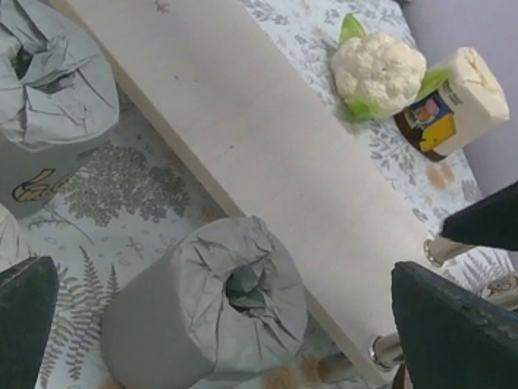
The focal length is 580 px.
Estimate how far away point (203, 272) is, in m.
0.346
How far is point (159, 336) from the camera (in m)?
0.346
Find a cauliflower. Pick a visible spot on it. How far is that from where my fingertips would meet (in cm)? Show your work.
Where the fingertips would meet: pixel (222, 274), depth ~ 14.9 cm
Cauliflower: pixel (377, 68), depth ~ 70.9 cm
Ahead = object depth - fingertip depth = 70.9 - 14.9 = 56.0 cm
Right of the fingertips ~ 18.7 cm
Down from the fingertips ~ -18.6 cm
Distance = sqrt(ahead**2 + right**2 + down**2) = sqrt(56.0**2 + 18.7**2 + (-18.6)**2) = 61.9 cm
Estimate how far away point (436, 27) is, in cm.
99.9
